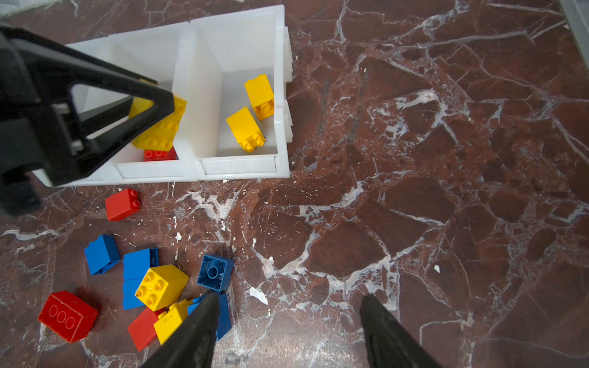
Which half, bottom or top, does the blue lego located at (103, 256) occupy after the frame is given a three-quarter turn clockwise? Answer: bottom
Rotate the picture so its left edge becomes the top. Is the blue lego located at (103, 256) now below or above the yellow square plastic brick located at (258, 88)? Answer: above
